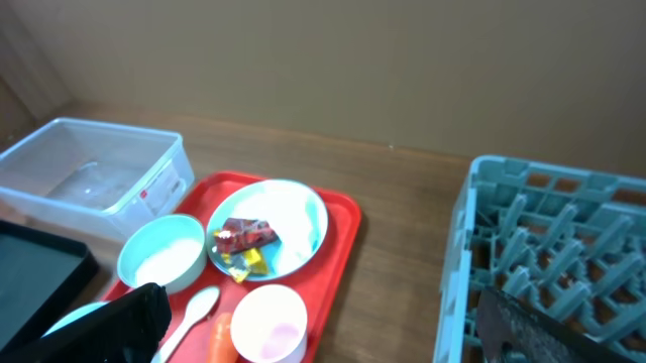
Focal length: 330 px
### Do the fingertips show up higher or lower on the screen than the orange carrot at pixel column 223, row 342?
The fingertips are higher in the 2D image.

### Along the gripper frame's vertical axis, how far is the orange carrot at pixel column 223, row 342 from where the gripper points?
The gripper's vertical error to the orange carrot at pixel column 223, row 342, expressed in its own frame, is 24.5 cm down.

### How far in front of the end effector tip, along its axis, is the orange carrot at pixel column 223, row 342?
About 18.4 cm, forward only.

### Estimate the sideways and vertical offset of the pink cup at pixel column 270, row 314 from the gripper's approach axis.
The alignment correction needed for the pink cup at pixel column 270, row 314 in the gripper frame is 5.6 cm left and 21.1 cm down.

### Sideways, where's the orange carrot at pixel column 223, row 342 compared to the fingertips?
10.9 cm left, approximately.

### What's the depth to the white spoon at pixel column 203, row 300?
I'd say 43.1 cm.

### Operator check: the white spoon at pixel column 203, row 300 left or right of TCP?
For the white spoon at pixel column 203, row 300, it's left.

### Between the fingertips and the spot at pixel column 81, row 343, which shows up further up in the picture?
In the picture, the fingertips appear further up.

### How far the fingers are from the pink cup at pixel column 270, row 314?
The fingertips are 29.1 cm from the pink cup at pixel column 270, row 314.

